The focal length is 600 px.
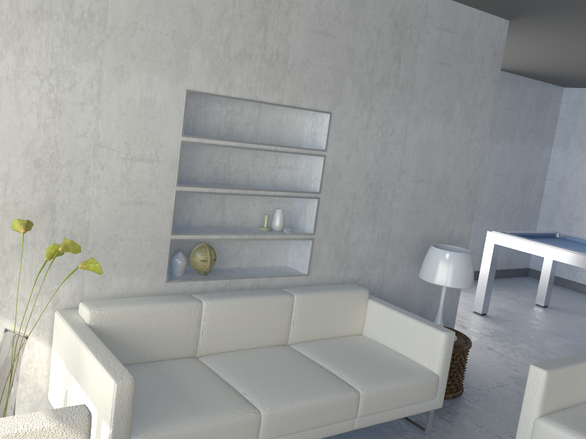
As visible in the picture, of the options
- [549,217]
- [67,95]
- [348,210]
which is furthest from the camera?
[549,217]

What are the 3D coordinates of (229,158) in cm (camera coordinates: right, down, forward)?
(-36, -35, 341)

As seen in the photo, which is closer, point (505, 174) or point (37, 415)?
point (37, 415)

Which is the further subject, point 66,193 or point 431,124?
point 431,124

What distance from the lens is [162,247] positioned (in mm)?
3040

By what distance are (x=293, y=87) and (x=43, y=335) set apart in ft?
5.90

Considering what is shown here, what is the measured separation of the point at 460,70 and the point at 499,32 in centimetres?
47

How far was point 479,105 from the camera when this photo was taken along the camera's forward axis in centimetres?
426

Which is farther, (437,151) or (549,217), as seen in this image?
(549,217)

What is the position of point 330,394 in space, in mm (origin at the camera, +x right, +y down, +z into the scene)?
(175, 810, 2785)

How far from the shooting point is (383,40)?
361 cm

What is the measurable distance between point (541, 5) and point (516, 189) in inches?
162

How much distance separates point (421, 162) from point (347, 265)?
88 cm

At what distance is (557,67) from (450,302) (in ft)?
10.1

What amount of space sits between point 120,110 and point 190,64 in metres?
0.42

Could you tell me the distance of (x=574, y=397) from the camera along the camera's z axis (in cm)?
304

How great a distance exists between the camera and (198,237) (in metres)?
3.15

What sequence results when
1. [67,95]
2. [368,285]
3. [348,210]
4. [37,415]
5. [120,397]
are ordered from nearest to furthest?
1. [37,415]
2. [120,397]
3. [67,95]
4. [348,210]
5. [368,285]

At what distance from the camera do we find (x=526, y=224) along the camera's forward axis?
25.6 feet

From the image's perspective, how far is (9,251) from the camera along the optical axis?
2.61 meters

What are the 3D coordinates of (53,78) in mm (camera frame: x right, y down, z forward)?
(-1035, -608, 2576)

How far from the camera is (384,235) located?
13.0ft

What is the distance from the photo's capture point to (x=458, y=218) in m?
4.38
